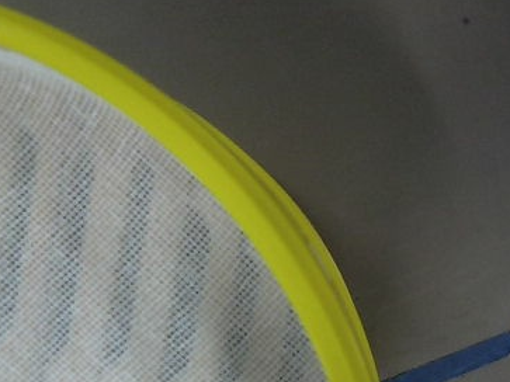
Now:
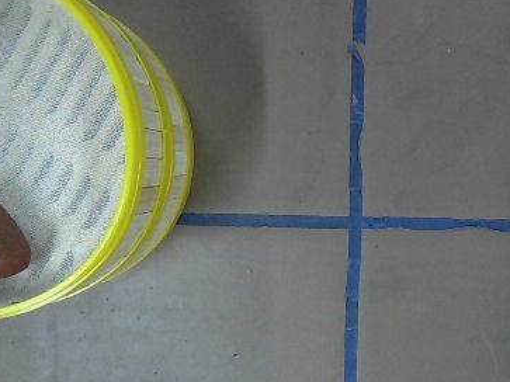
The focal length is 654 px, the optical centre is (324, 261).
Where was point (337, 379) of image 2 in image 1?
out of view
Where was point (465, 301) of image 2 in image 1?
out of view
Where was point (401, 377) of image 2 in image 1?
out of view
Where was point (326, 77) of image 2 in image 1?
out of view
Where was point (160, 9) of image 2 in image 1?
[179, 39]
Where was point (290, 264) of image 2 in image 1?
out of view
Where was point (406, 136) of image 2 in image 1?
out of view
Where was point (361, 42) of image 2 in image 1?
out of view
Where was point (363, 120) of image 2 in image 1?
out of view
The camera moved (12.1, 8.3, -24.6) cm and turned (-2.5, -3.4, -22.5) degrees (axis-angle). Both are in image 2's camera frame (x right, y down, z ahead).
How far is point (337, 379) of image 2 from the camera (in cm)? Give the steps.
Same point in image 1: out of view, so can't triangulate
Estimated depth ≈ 52.7 cm
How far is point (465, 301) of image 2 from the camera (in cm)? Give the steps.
Same point in image 1: out of view, so can't triangulate
Estimated depth ≈ 51.4 cm
